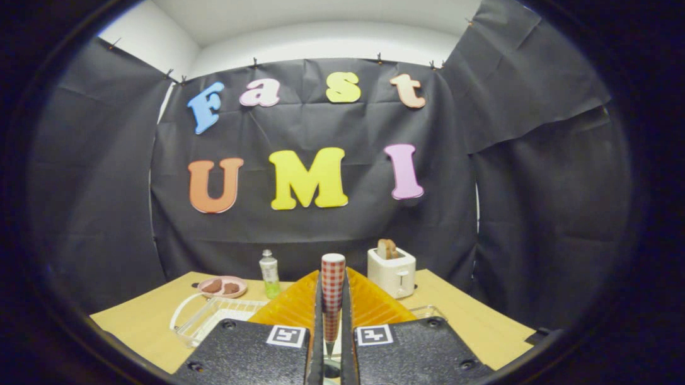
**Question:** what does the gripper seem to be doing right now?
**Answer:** It seems to be holding an upright object with a red-and-white checked pattern over the table.

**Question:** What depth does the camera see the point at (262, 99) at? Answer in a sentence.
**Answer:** In this image, the depth of the point at (262, 99) is roughly 91.4 cm.

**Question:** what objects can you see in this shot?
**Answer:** A white toaster with bread in it, a clear bottle with green at the bottom, a pink dish with brown items, a whitish rack or basket, a checked object in the gripper, and colorful letters on a black backdrop.

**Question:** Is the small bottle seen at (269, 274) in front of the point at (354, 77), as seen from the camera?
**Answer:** Yes.

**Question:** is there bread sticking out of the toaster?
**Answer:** Yes, bread is poking out of the top of the toaster.

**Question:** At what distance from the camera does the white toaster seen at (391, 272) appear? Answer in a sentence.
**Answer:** Seen from the camera, the white toaster seen at (391, 272) lies at a depth of 57.3 cm.

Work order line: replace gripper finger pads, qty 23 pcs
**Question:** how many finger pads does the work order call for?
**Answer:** The work order calls for 23 pcs.

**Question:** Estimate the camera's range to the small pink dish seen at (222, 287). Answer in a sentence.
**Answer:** The estimated depth of the small pink dish seen at (222, 287) from the camera is 63.4 cm.

